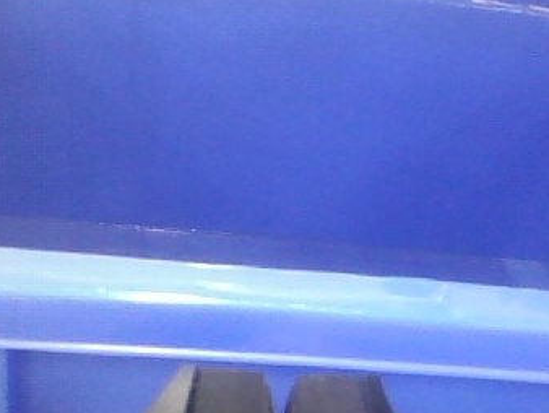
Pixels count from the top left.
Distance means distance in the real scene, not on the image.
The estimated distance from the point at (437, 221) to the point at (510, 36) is 12.3cm.
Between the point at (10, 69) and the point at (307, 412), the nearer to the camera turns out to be the point at (307, 412).
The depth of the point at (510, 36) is 47.8cm.
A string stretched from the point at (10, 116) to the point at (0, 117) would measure 0.6cm.
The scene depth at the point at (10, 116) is 47.8cm.
